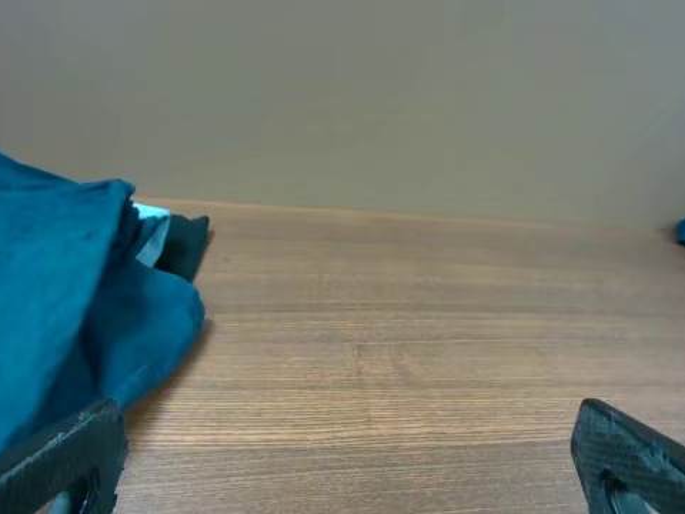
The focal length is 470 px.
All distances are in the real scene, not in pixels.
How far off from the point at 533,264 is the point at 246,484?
423 millimetres

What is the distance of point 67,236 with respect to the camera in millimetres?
339

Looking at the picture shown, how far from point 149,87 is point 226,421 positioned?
40.5cm

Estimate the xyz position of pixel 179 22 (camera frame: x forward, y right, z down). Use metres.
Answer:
(0.500, -0.176, -0.253)

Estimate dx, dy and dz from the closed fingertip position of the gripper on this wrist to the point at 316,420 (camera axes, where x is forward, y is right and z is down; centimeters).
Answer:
(22.0, -1.9, 7.8)

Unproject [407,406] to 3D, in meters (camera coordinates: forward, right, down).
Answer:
(0.336, 0.048, 0.109)

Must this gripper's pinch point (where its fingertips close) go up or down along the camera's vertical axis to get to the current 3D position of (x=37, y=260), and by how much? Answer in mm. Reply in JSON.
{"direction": "up", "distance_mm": 31}

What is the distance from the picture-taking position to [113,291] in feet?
1.122

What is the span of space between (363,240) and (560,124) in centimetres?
30.9

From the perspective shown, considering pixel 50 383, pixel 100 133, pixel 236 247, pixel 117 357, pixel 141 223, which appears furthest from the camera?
pixel 100 133

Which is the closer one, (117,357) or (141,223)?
(117,357)

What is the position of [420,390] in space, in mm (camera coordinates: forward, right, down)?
(351, 60, 102)

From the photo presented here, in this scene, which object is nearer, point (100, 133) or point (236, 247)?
point (236, 247)

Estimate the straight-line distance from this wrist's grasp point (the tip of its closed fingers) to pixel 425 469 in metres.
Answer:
0.226

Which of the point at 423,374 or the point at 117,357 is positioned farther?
the point at 423,374

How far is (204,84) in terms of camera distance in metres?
0.537

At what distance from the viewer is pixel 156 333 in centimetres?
33.1

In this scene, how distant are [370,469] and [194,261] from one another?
0.895 feet

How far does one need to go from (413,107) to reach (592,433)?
0.535 meters

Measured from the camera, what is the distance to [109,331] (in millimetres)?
309

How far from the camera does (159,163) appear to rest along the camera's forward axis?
0.581 m

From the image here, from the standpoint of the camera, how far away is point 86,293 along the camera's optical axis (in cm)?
28.8

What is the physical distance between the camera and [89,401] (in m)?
0.269

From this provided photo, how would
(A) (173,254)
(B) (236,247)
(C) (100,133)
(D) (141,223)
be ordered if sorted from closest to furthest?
1. (D) (141,223)
2. (A) (173,254)
3. (B) (236,247)
4. (C) (100,133)

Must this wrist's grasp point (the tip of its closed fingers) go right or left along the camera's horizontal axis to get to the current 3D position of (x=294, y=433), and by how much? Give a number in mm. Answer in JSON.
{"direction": "left", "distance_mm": 32}

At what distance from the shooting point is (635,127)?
616 mm
